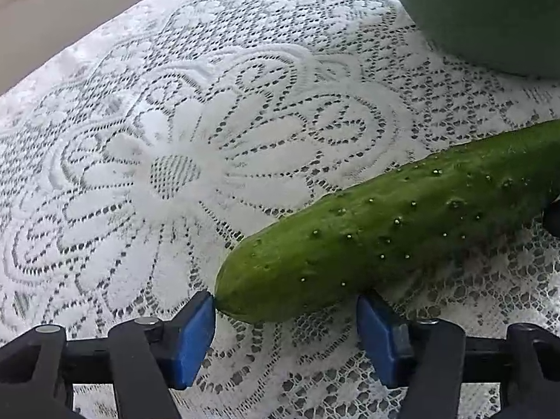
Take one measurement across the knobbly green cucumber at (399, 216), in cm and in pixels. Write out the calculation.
Physical span ≈ 3.5 cm
Opposite edges: (383, 174), (420, 268)
Span in the image = sqrt((420 - 383)^2 + (268 - 174)^2) = 101 px
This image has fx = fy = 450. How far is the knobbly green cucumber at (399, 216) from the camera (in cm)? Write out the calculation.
Depth = focal length * physical span / span in the image = 450 * 3.5 / 101 = 15.6 cm
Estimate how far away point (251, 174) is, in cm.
22.9
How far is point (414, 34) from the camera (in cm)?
27.6
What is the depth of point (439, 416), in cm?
6.3
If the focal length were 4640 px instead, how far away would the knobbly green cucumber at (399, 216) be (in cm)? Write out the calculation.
Depth = focal length * physical span / span in the image = 4640 * 3.5 / 101 = 160.8 cm
